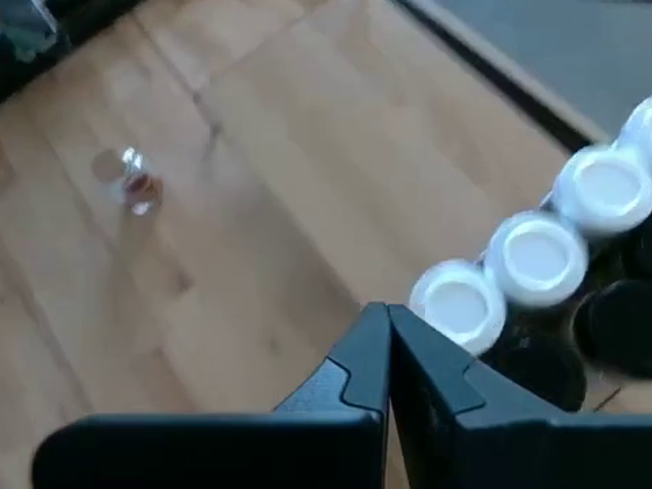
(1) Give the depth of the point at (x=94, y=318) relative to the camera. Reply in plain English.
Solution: About 16.2 in.
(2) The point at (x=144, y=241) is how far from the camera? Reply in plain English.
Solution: 16.8 in.
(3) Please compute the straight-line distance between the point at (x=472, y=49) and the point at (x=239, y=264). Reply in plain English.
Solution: Best guess: 11.7 in.
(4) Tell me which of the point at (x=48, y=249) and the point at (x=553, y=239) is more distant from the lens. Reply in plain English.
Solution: The more distant is the point at (x=48, y=249).
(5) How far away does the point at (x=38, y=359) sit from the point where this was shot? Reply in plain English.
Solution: I'd say 16.1 in.
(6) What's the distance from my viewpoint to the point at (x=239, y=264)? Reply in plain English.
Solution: The camera is 15.8 in from the point at (x=239, y=264).
